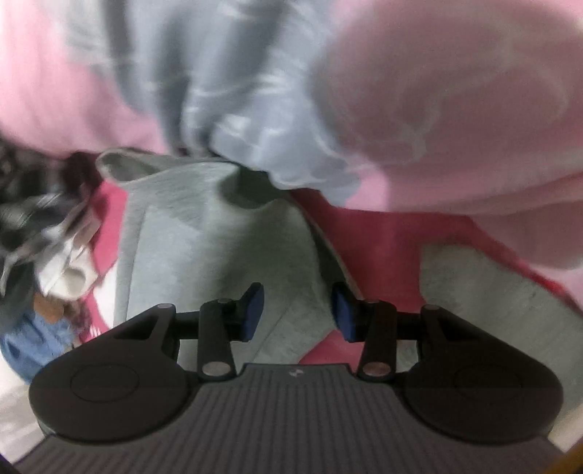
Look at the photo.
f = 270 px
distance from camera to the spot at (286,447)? Depth: 35 mm.
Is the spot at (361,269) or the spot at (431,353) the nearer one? The nearer one is the spot at (431,353).
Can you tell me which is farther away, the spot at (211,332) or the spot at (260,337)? The spot at (260,337) lies farther out.
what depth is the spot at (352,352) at Approximately 154 mm.
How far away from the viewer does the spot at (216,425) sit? 39 mm.
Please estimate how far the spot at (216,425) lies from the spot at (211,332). I'd say 35 mm.
